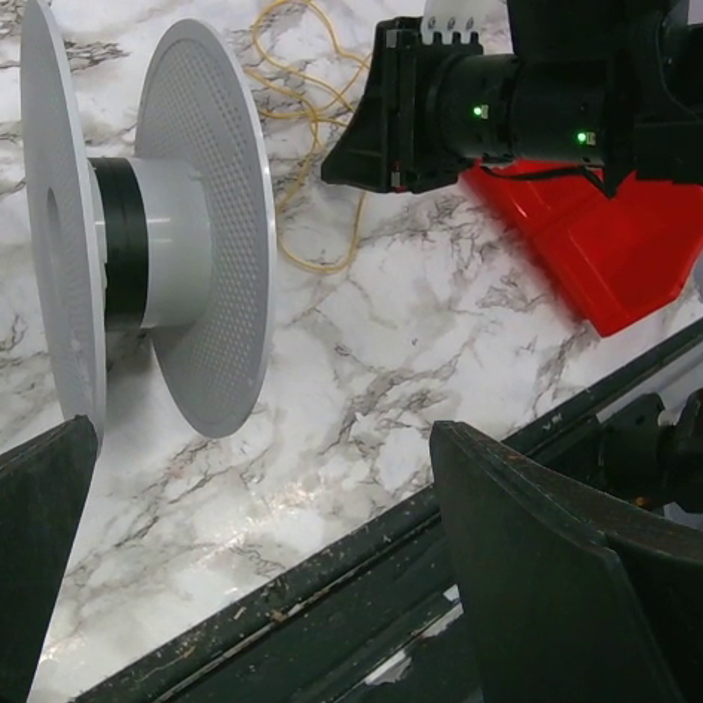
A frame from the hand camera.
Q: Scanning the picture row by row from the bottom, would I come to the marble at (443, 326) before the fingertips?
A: no
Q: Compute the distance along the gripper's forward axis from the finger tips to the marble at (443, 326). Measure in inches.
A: 10.2 in
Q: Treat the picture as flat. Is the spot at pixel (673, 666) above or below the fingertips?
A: below
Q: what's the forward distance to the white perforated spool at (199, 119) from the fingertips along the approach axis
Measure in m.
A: 0.163 m
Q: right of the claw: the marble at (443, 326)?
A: yes
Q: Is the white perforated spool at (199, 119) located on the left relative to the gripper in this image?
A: yes
